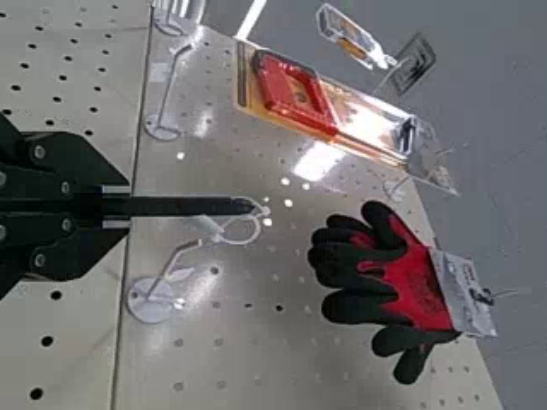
Query: Work out which of pixel (x=192, y=70) and pixel (x=4, y=385) is closer to the camera.
Result: pixel (x=4, y=385)
Query: What's the spatial distance between pixel (x=337, y=356) and pixel (x=161, y=110) (centimetres)?
Result: 27.1cm
Query: Distance of pixel (x=159, y=222) from camera < 40cm? True or false?
Result: true
